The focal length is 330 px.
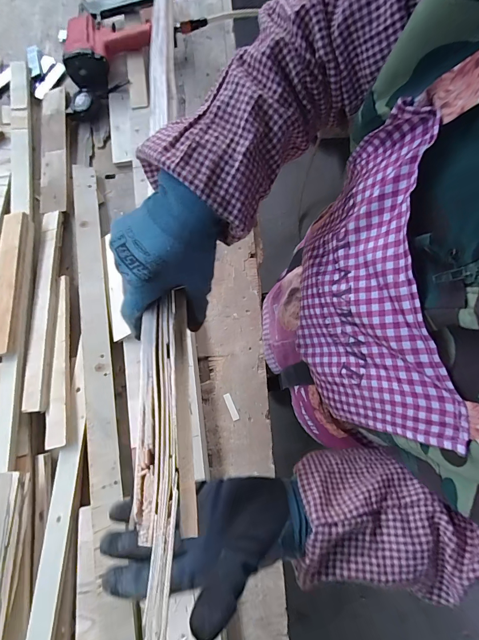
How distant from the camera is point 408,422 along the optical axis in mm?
246

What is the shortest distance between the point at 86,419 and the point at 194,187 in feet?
1.688

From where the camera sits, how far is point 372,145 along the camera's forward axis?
269 millimetres

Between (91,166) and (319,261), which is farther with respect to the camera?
(91,166)

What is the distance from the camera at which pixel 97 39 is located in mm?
761

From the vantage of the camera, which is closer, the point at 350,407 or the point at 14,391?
the point at 350,407

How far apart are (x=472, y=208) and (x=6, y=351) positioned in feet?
2.352

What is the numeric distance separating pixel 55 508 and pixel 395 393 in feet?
1.967

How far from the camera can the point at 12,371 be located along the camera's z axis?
2.036 ft

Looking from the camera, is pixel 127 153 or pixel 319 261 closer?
pixel 319 261

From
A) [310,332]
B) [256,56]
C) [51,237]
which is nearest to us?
[256,56]

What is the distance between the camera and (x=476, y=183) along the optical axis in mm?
202

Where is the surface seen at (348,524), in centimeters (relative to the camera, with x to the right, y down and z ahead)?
(8.5, 15.8, 26.0)

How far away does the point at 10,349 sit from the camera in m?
0.621

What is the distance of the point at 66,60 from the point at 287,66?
2.357ft

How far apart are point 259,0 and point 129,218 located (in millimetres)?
2422

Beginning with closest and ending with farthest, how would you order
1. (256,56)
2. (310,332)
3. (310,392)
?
(256,56) → (310,332) → (310,392)

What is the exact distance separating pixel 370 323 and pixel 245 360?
16.98 inches

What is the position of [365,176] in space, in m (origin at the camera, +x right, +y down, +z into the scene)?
(0.101, -0.115, 0.268)

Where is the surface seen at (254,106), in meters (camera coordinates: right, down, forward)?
(0.011, -0.156, 0.245)

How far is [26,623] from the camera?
0.521 meters

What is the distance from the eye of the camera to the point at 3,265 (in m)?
0.661

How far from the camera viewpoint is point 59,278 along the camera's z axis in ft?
2.263
